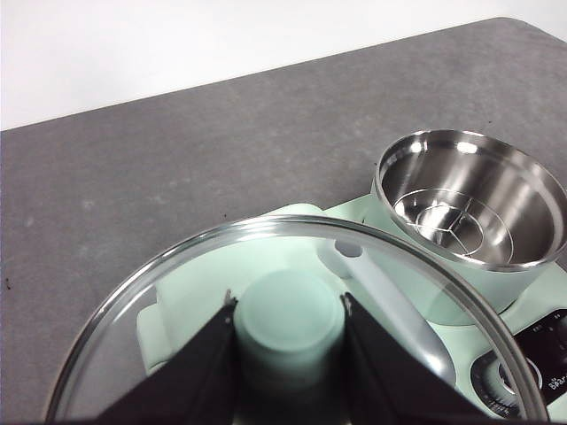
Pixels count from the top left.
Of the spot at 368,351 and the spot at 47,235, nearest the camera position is the spot at 368,351.
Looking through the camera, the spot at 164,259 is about 0.170m away.
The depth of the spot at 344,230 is 0.191m.
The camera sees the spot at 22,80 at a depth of 0.550m.
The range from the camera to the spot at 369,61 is 0.750m.
